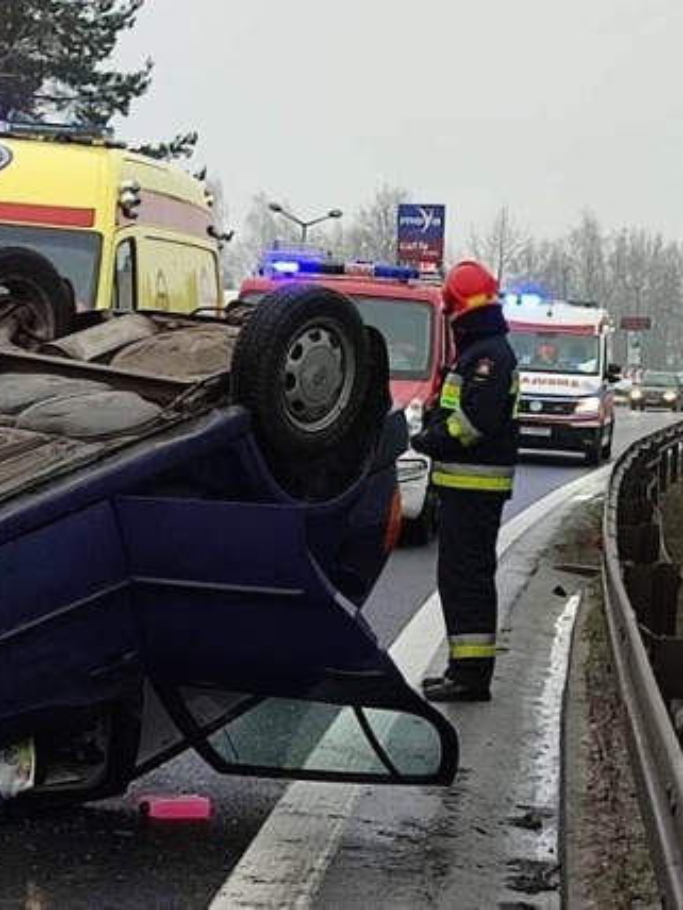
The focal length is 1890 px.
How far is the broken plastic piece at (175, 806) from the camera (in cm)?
564.1
